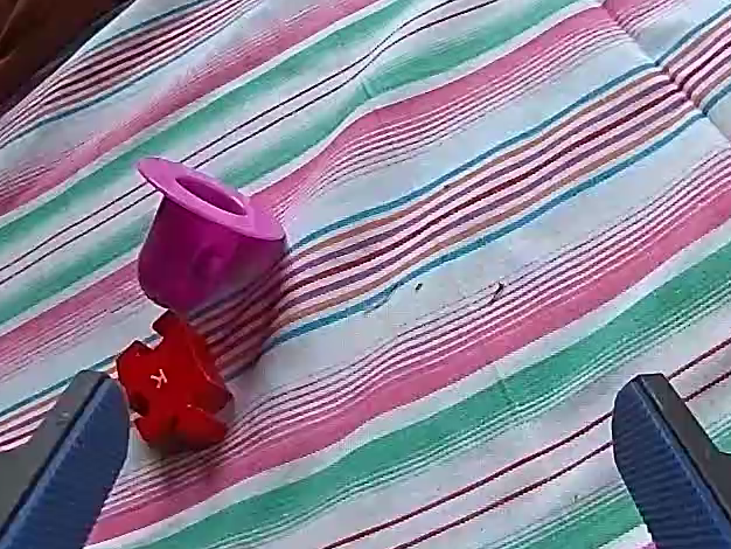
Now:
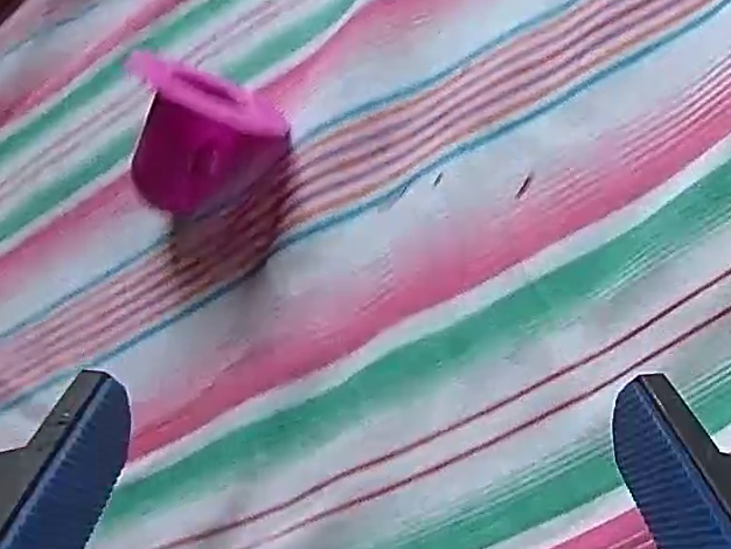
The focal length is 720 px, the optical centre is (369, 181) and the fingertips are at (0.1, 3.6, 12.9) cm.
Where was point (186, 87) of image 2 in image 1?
[188, 189]
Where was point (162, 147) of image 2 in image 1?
[167, 246]
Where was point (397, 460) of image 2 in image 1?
[374, 537]
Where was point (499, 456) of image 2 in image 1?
[467, 534]
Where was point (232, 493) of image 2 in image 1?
out of view
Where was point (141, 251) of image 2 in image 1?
[142, 341]
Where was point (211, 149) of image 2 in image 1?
[213, 249]
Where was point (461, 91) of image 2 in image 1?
[443, 206]
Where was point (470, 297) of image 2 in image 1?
[445, 393]
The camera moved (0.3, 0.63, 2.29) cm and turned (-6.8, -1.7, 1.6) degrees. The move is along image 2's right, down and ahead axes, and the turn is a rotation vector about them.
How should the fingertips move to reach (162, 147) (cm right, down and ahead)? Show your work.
Same point in image 1: (167, 246)
Lens distortion: small
Corrected for the turn = (167, 246) rotated by (6.8, 1.7, -1.6) degrees = (191, 165)
Parallax in x = 191 − 162 = 29 px
Pixels from centre = 191 − 369 = -178 px
Depth = (focal length × move right − pixels from centre × move ahead) ÷ parallax = (720 × 0.3 − (-178) × 2.29) ÷ 29 = (216 − (-407.62)) ÷ 29 = 623.62 ÷ 29 = 21.5 cm
Right of the camera = (x − centre x) × depth ÷ focal length = (162 − 369) × 21.5 ÷ 720 = -6.2 cm
Down from the camera = (y − centre y) × depth ÷ focal length = (147 − 181) × 21.5 ÷ 720 = -1.0 cm
From the fingertips = (right, down, depth) − fingertips = (-6.2, -1.0, 21.5) − (0.1, 3.6, 12.9) = (-6.3, -4.6, 8.6) cm
Would the fingertips close on that exact spot? no
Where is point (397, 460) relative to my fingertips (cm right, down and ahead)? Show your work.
Same point in image 1: (374, 537)
Lens distortion: too large to triangulate
Estimated depth ≈ 17.1 cm
Right of the camera ≈ 0.7 cm
Down from the camera ≈ 7.0 cm
From the fingertips = (right, down, depth) − fingertips = (0.7, 7.0, 17.1) − (0.1, 3.6, 12.9) = (0.6, 3.4, 4.2) cm
Would the fingertips close on that exact spot? no
